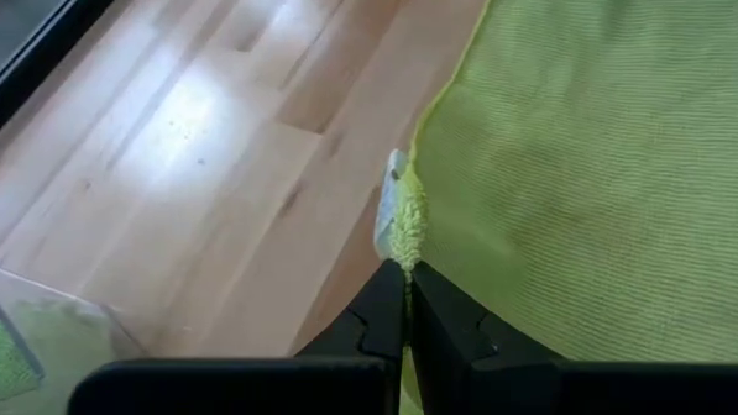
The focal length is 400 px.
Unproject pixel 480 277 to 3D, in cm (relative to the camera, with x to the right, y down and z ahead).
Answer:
(4.7, 3.0, 16.8)

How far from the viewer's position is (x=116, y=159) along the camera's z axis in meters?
0.272

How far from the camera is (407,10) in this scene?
0.840ft

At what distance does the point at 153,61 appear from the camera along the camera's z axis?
1.014ft

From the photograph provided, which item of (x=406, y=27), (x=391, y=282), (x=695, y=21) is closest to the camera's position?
(x=391, y=282)

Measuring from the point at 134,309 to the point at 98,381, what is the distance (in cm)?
21.1

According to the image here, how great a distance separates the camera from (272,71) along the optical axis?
10.49 inches

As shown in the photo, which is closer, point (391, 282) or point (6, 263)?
point (391, 282)

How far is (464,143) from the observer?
197 mm

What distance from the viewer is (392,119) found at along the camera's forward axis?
0.728 ft

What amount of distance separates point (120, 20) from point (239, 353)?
0.322m

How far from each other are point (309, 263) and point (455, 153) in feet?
0.294

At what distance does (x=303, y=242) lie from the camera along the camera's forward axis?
204mm

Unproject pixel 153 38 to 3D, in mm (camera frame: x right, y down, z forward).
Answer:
(-173, -136, 322)

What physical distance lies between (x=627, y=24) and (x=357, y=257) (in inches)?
7.10

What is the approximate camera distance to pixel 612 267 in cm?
15.5

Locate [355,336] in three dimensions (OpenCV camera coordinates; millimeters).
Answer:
(-2, 21, 64)

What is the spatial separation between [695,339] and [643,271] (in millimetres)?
28

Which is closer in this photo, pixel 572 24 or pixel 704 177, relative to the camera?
pixel 704 177

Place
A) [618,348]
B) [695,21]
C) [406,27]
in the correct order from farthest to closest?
1. [406,27]
2. [695,21]
3. [618,348]

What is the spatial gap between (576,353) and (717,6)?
0.597 ft

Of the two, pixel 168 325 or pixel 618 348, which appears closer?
pixel 618 348

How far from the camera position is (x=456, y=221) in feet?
0.593
